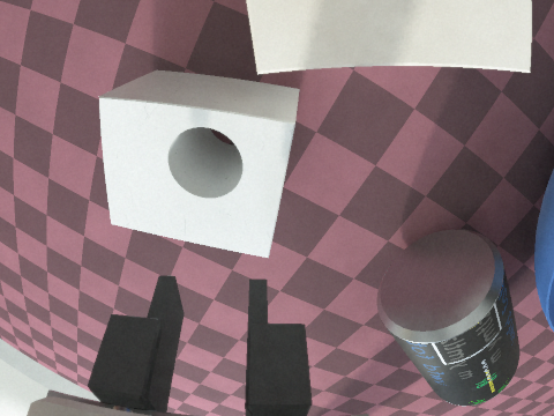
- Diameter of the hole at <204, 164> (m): 0.029
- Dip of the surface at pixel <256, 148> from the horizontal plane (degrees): 0
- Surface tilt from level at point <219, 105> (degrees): 88
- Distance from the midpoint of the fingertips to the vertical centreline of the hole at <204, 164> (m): 0.042
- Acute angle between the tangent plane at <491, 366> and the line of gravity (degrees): 72
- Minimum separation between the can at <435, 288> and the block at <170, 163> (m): 0.073
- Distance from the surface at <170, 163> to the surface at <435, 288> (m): 0.139
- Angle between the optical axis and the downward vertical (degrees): 33
